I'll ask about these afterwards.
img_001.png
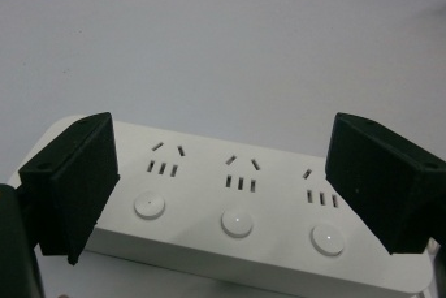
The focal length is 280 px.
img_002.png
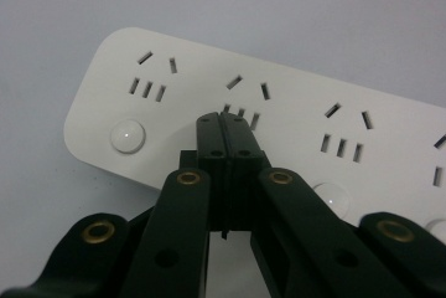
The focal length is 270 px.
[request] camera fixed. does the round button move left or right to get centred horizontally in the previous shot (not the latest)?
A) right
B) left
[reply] B
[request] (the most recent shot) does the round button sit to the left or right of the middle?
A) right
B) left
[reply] B
